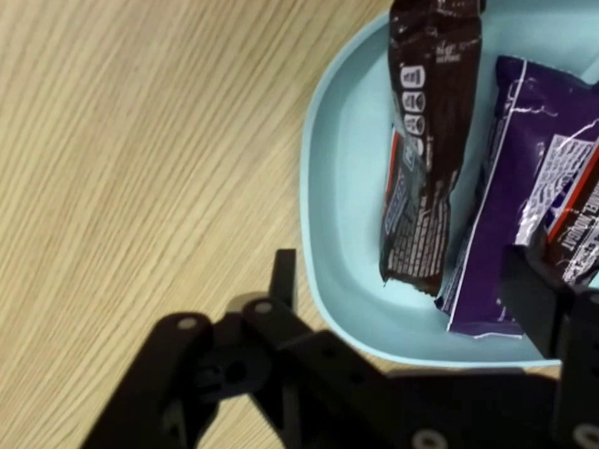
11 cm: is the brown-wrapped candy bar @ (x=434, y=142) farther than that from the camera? Yep
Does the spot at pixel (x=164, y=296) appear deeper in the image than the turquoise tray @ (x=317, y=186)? Yep
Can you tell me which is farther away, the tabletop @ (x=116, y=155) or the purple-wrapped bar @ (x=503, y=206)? The tabletop is farther.
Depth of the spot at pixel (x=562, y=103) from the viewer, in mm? Depth: 172 mm.
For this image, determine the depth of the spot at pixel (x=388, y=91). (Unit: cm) I'd estimate 20 cm.
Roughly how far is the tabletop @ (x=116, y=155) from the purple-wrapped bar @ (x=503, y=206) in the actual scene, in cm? Best guess: 18 cm.
